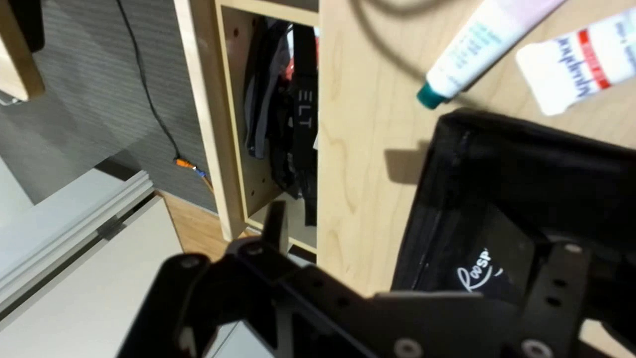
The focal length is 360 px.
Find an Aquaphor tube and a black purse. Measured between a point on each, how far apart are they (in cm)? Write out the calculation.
Aquaphor tube: pixel (581, 64), depth ≈ 12.7 cm
Black purse: pixel (497, 189), depth ≈ 16.3 cm
Difference in the image plane ≈ 4.6 cm
Depth difference = 16.3 - 12.7 = 3.6 cm
Distance = √(difference in the image plane² + depth difference²) = √(4.6² + 3.6²) = 5.8 cm
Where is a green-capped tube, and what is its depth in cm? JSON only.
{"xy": [465, 60], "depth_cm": 14.5}
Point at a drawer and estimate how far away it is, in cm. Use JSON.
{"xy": [219, 124], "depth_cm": 43.7}
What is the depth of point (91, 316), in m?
1.781
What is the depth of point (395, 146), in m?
0.201
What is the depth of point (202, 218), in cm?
197.9
